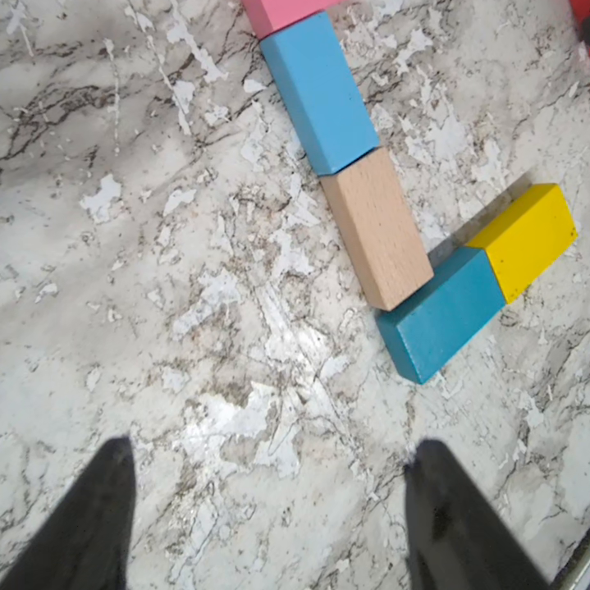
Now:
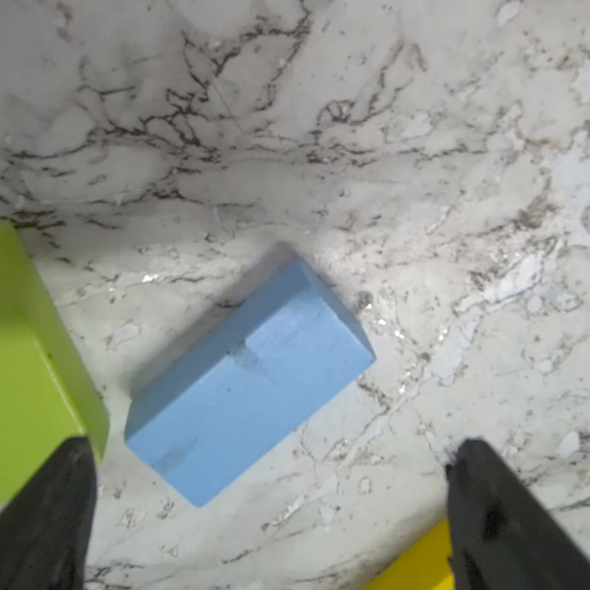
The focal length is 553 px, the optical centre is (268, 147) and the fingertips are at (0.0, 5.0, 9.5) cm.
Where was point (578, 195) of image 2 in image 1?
[209, 446]
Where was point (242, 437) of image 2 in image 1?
out of view
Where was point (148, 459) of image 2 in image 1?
out of view
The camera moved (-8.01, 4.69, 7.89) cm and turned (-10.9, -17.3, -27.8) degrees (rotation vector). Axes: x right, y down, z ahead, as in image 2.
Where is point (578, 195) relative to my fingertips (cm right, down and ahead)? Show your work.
Same point in image 1: (209, 446)
Lens distortion: small
Without the rotation = (209, 446) rotated by (10.9, 17.3, 27.8) degrees = (272, 303)
Shift in x = 272 - 578 = -306 px
Pixels from centre = 272 - 268 = 4 px
Depth = (focal length * move right - pixels from centre * move ahead) / shift = (553 * (-8.01) - 4 * 7.89) / (-306) = (-4429.53 - 31.56) / (-306) = -4461.09 / (-306) = 14.6 cm
Right of the camera = (x - centre x) * depth / focal length = (578 - 268) * 14.6 / 553 = 8.2 cm
Down from the camera = (y - centre y) * depth / focal length = (195 - 147) * 14.6 / 553 = 1.3 cm
Offset = (right, down, depth) - fingertips = (8.2, 1.3, 14.6) - (0.0, 5.0, 9.5) = (8.2, -3.7, 5.1) cm
Between the fingers? no
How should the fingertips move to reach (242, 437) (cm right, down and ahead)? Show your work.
Same point in image 1: out of view, so can't triangulate
Depth by eye ≈ 13.9 cm
Right of the camera ≈ -0.6 cm
Down from the camera ≈ 6.8 cm
Offset = (right, down, depth) - fingertips = (-0.6, 6.8, 13.9) - (0.0, 5.0, 9.5) = (-0.6, 1.8, 4.4) cm
Between the fingers? no
